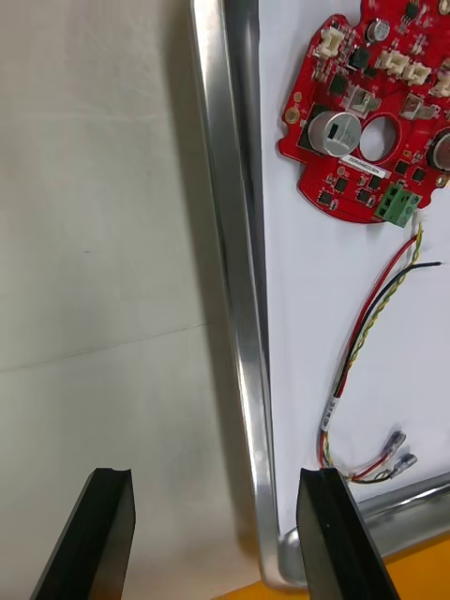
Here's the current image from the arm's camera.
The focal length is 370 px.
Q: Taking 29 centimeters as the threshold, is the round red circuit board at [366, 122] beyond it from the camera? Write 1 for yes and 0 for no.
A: 0
